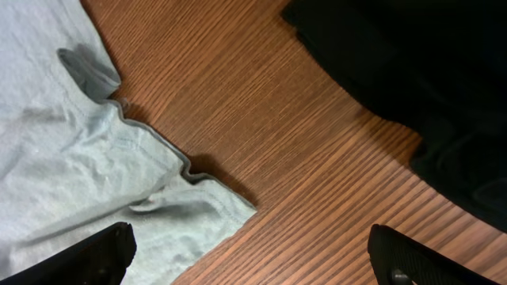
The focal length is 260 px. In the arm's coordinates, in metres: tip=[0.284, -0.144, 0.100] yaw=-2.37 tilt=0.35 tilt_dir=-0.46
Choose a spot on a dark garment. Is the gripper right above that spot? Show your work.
Dark garment: pixel (413, 54)
Going straight down, the gripper lands at: (268, 171)
Gap right in the picture ≈ 0.097 m
Gap up in the picture ≈ 0.087 m
Picture right, in the arm's axes = (cos(yaw), sin(yaw)) = (cos(-2.37), sin(-2.37)) = (-0.717, -0.697)
Picture up, in the arm's axes = (-sin(yaw), cos(yaw)) = (0.697, -0.717)
Move = gap right × picture right + gap up × picture up = 0.097 × (-0.717, -0.697) + 0.087 × (0.697, -0.717) = (-0.009, -0.130) m
Goal = tip + move = (0.284, -0.144) + (-0.009, -0.130) = (0.275, -0.274) m
Distance to move = √((-0.009)² + (-0.130)²) = 0.130 m
Lined up (within 0.02 m)? 0.130 ≥ 0.02, so no
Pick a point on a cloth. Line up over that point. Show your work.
Cloth: pixel (93, 171)
Going straight down, the gripper lands at: (268, 171)
Gap right in the picture ≈ -0.156 m
Gap up in the picture ≈ -0.006 m
Picture right, in the arm's axes = (cos(yaw), sin(yaw)) = (cos(-2.37), sin(-2.37)) = (-0.717, -0.697)
Picture up, in the arm's axes = (-sin(yaw), cos(yaw)) = (0.697, -0.717)
Move = gap right × picture right + gap up × picture up = -0.156 × (-0.717, -0.697) + (-0.006) × (0.697, -0.717) = (0.108, 0.113) m
Goal = tip + move = (0.284, -0.144) + (0.108, 0.113) = (0.392, -0.031) m
Distance to move = √(0.108² + 0.113²) = 0.156 m
Lined up to begin with (within 0.02 m)? 0.156 ≥ 0.02, so no
